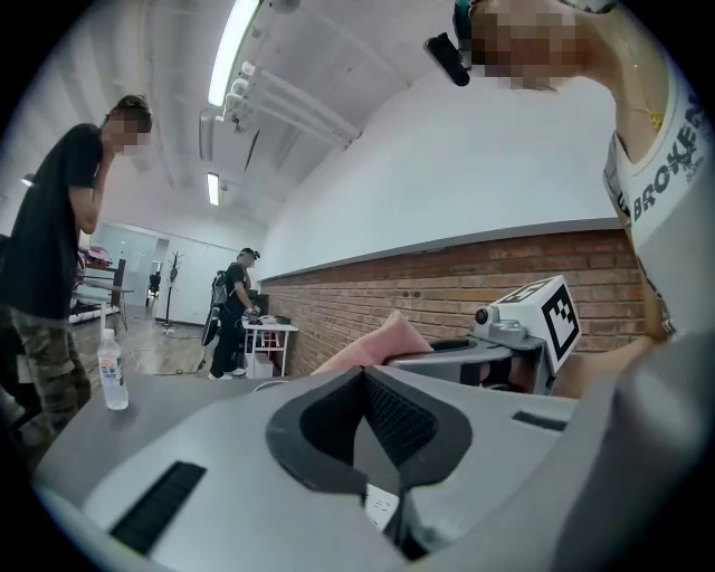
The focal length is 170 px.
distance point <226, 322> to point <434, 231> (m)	2.2
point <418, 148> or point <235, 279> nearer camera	point <418, 148>
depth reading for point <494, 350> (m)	0.1
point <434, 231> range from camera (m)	0.7
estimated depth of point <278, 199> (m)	3.3
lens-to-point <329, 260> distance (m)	1.4
